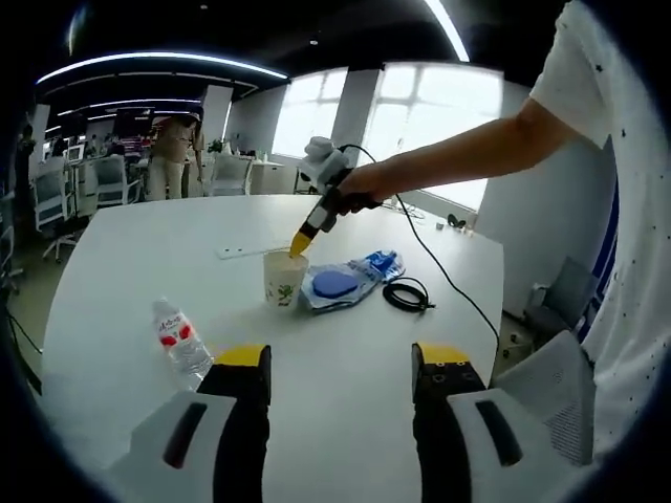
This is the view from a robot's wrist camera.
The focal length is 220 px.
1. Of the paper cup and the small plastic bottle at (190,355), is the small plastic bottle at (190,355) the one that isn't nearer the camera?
no
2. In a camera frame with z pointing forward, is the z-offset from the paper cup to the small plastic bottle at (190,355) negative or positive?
negative
